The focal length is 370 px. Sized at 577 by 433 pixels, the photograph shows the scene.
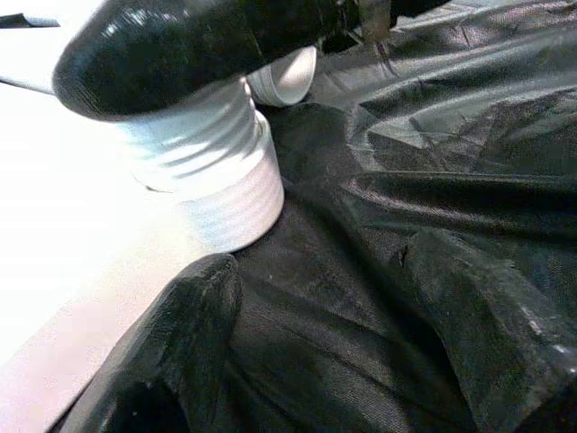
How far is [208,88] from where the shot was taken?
91mm

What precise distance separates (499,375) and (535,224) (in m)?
0.088

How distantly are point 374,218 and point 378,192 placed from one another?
0.014 meters

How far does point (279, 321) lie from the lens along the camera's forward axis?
0.418 feet

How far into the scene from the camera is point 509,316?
6.3 centimetres

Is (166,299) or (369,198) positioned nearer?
(166,299)

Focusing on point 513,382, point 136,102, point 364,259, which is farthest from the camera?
point 364,259

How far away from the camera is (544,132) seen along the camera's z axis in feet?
0.532

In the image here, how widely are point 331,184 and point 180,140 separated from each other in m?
0.075

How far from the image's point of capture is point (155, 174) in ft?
0.365

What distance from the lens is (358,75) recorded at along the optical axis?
0.739 ft

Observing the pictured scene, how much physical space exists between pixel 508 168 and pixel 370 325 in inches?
3.61

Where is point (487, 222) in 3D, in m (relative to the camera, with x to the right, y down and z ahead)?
(0.073, 0.002, 0.137)

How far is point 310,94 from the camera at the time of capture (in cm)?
21.8

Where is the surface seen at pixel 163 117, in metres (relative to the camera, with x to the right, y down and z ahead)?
(-0.034, -0.026, 0.097)

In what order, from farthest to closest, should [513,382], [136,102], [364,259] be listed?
[364,259], [136,102], [513,382]

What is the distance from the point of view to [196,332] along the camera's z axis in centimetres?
6.9

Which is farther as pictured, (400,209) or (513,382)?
(400,209)

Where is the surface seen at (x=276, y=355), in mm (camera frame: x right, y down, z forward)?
(-5, 46, 121)

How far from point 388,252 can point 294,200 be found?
0.161 ft

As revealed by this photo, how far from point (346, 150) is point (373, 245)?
62 millimetres

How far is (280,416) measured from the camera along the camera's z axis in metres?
0.110

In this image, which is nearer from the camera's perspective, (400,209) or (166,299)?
(166,299)
